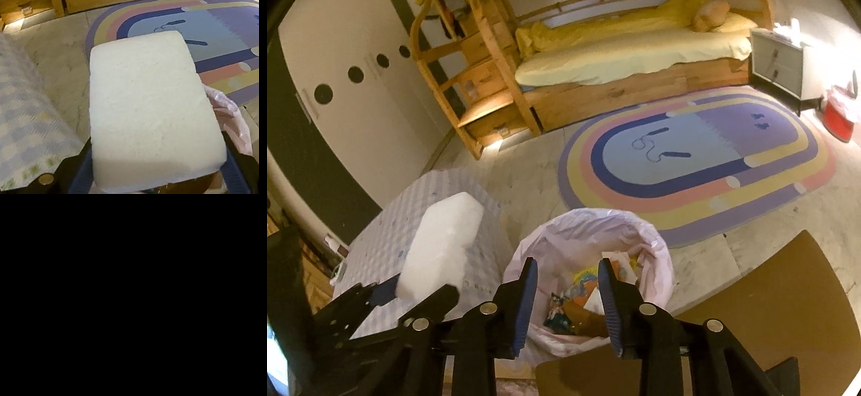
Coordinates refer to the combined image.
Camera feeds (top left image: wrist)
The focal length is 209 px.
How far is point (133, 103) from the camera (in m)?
0.114
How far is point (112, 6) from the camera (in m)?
1.220
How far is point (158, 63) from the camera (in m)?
0.132
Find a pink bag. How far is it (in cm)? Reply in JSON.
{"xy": [230, 116], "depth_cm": 38.2}
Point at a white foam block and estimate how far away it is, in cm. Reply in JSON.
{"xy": [149, 109], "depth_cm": 11.2}
